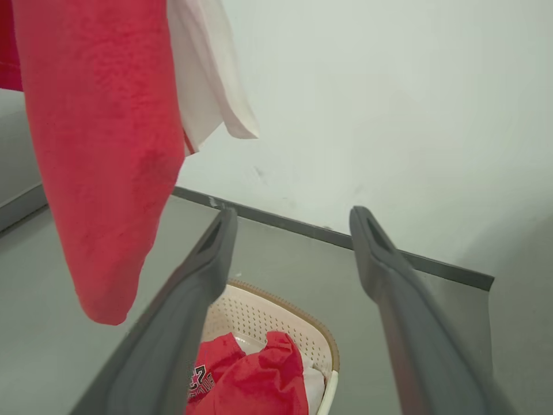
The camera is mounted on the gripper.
which is deeper point <339, 321> or point <30, 239> point <30, 239>
Which one is closer up, point <447, 181> or point <527, 97>? point <527, 97>
Is point <525, 117> or point <309, 105> the nearer one? point <525, 117>
What depth would a depth sensor at the camera report for point <12, 234> (inches)? 32.2
Find the real distance, not the image one, between point <339, 321> and point <447, 181>. Give it in inches. 13.7
